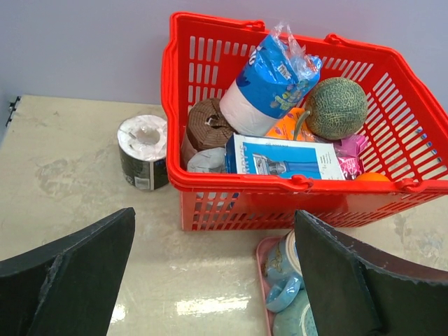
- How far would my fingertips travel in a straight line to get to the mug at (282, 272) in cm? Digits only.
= 30.5
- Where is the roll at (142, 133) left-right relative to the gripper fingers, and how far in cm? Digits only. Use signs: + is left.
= 13.4
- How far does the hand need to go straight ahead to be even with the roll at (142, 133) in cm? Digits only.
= 27.1
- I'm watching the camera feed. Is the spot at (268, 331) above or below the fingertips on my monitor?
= below
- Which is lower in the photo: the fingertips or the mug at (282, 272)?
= the mug at (282, 272)
